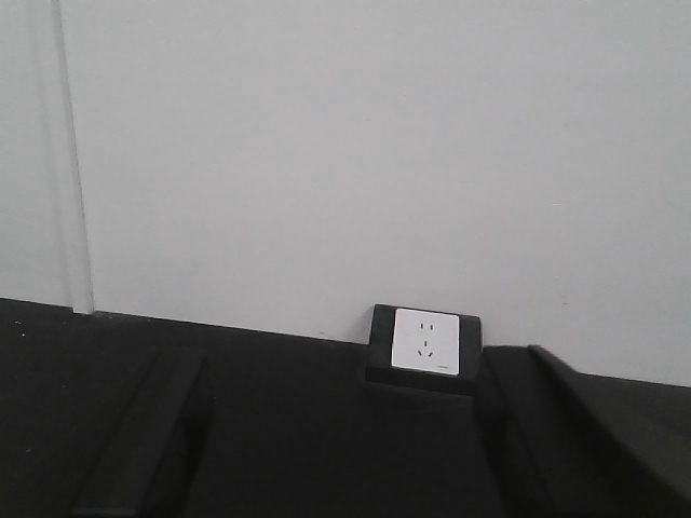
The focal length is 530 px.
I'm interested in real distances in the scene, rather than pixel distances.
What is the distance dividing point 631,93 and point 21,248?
32.85 inches

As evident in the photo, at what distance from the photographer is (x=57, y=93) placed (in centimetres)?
69.3

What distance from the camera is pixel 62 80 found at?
0.687 metres

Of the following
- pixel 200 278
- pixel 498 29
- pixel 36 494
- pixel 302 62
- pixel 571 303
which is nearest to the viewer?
pixel 36 494

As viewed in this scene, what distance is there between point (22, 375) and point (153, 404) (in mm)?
679

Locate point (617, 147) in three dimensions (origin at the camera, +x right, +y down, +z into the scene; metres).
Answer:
(0.316, -0.111, 0.628)

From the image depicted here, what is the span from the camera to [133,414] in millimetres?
89

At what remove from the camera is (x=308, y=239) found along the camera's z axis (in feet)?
2.364

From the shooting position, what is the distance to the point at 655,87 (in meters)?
0.601

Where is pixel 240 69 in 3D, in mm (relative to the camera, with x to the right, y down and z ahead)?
(-130, -211, 655)

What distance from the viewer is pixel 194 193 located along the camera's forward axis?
71.9 cm

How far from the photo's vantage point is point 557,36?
0.597 m

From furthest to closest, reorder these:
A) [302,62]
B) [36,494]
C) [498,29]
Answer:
1. [302,62]
2. [498,29]
3. [36,494]

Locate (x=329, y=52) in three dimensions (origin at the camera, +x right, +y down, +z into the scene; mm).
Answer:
(-20, -225, 634)

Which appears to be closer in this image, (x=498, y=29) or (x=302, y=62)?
(x=498, y=29)

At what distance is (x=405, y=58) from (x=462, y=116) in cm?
9.6

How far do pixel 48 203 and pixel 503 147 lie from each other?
0.620 meters

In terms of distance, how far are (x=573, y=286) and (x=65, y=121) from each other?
69.7cm

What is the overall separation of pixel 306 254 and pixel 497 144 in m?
0.285

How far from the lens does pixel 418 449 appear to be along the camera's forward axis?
1.905ft

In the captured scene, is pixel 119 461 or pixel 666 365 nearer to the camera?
pixel 119 461

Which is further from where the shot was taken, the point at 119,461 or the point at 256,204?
the point at 256,204

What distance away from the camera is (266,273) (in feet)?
2.453
